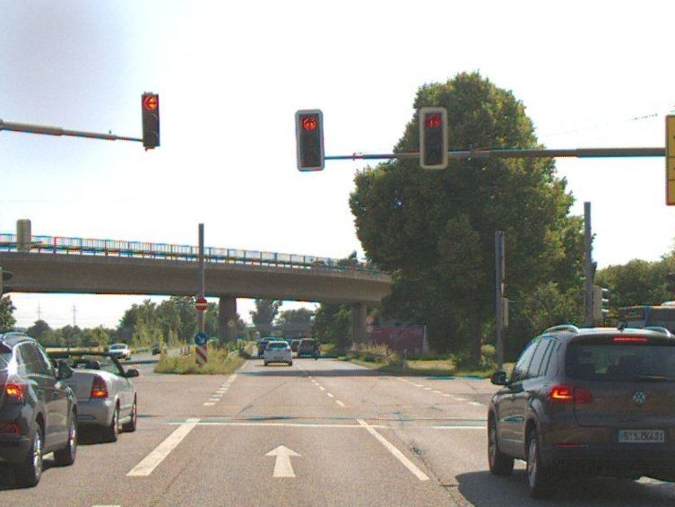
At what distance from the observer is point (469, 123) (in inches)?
2933

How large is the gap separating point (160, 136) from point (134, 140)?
647 millimetres

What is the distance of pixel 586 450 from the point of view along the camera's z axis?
1367 centimetres

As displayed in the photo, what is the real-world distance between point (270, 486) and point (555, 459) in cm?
302

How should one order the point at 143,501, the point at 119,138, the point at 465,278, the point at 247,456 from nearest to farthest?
the point at 143,501 < the point at 247,456 < the point at 119,138 < the point at 465,278

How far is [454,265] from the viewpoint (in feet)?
239

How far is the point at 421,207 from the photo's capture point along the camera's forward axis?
246 feet

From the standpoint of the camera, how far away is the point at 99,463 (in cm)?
1834

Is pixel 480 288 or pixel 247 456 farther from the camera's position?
pixel 480 288

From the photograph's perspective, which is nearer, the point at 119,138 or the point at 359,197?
the point at 119,138

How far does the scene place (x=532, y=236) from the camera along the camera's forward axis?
72902mm

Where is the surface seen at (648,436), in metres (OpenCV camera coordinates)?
(2.96, 1.66, 13.76)

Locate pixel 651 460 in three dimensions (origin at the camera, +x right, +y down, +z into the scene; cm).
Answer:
(295, 186, 1357)

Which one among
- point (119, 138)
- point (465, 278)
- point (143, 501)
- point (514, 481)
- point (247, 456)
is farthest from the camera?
point (465, 278)

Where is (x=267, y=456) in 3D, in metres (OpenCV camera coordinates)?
(-0.93, 2.55, 19.00)

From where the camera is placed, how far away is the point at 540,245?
73.5 meters

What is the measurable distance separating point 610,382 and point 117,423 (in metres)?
10.2

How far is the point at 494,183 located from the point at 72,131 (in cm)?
4468

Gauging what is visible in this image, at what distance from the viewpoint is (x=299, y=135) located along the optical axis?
111ft

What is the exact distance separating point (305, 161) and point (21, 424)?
66.0 ft

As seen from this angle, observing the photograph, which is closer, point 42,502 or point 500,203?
point 42,502

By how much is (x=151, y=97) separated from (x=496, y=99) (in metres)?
45.5

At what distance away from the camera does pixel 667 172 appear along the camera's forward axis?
34118 mm
